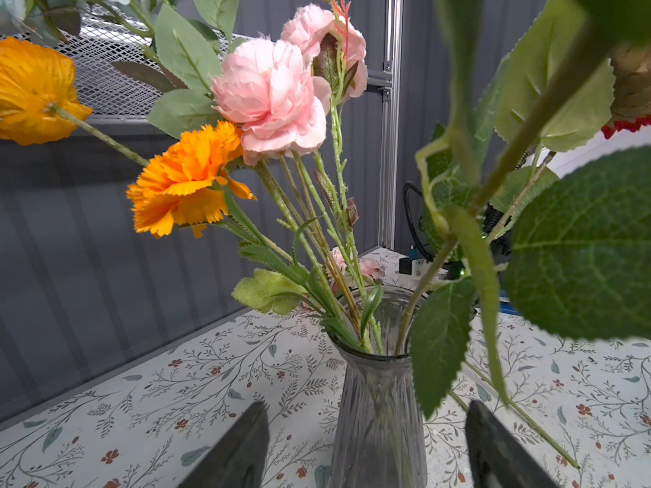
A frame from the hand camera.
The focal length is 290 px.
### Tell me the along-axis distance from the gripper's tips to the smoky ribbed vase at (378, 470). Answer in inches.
3.3 in

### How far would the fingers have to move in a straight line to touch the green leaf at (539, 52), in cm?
21.7 cm

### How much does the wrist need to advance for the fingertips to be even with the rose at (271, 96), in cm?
11.9 cm

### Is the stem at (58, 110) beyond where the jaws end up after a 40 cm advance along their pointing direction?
No

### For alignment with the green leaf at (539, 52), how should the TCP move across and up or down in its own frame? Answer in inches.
4.3 in to the right / 4.3 in up

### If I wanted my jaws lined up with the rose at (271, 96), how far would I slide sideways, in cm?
5.2 cm to the left

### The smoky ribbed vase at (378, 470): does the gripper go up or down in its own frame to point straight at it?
Down

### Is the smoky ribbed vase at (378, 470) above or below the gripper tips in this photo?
Below

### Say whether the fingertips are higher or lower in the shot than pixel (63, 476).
Higher

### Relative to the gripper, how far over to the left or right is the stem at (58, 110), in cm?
19.9 cm to the left

